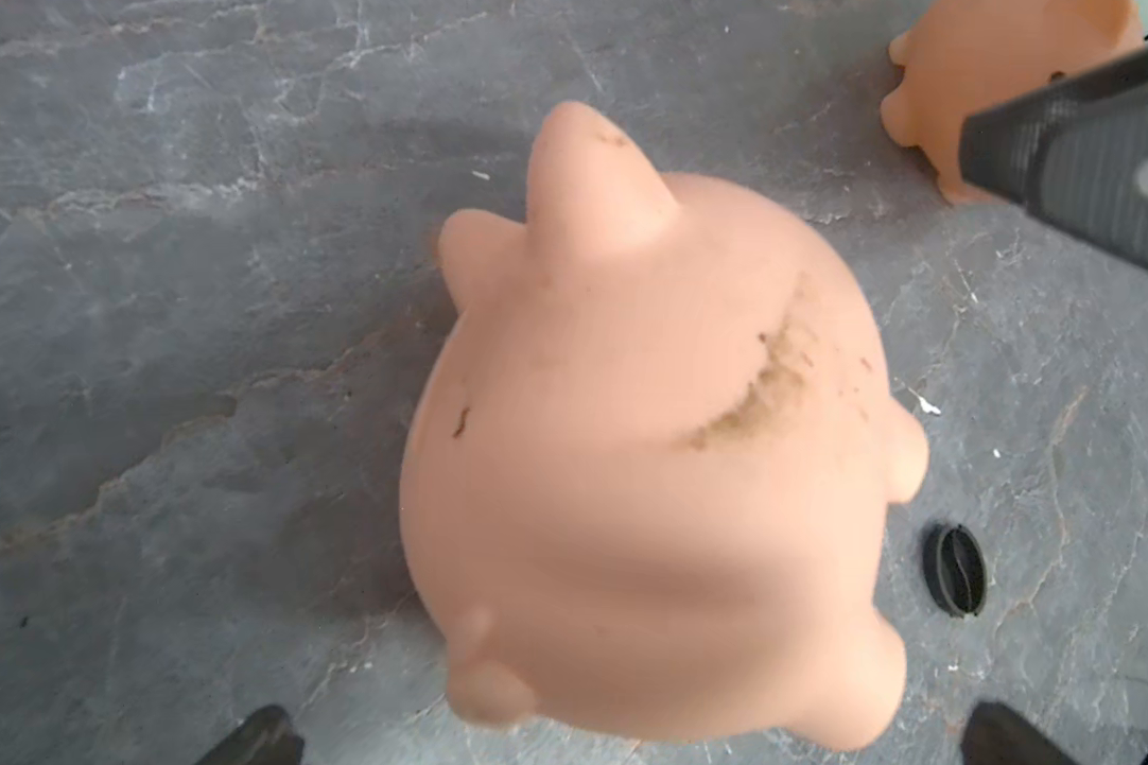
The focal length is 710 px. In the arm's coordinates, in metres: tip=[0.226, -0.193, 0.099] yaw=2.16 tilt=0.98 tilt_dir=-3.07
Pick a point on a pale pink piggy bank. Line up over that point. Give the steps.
Pale pink piggy bank: at (667, 446)
Going straight down, the gripper lands at: (504, 691)
Error right in the picture ≈ 0.010 m
Error up in the picture ≈ 0.035 m
Picture right, in the arm's axes = (cos(yaw), sin(yaw)) = (cos(2.16), sin(2.16)) = (-0.556, 0.831)
Picture up, in the arm's axes = (-sin(yaw), cos(yaw)) = (-0.831, -0.556)
Move = error right · picture right + error up · picture up = 0.010 · (-0.556, 0.831) + 0.035 · (-0.831, -0.556) = (-0.035, -0.011) m
Target = tip + move = (0.226, -0.193) + (-0.035, -0.011) = (0.191, -0.204) m
Length of the move = √((-0.035)² + (-0.011)²) = 0.037 m
Already lined up (within 0.02 m)? 0.037 ≥ 0.02, so no
